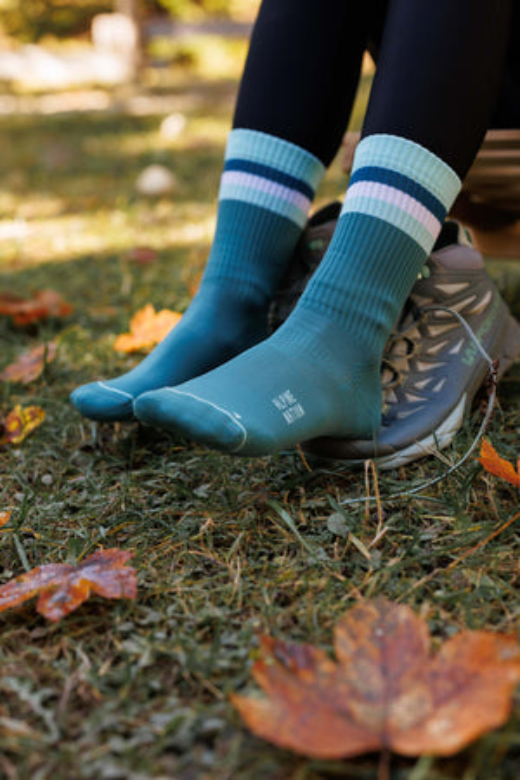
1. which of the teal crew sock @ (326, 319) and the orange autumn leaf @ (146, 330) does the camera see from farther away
The orange autumn leaf.
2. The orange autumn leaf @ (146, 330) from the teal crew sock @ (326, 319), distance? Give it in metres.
Approximately 0.343 m.
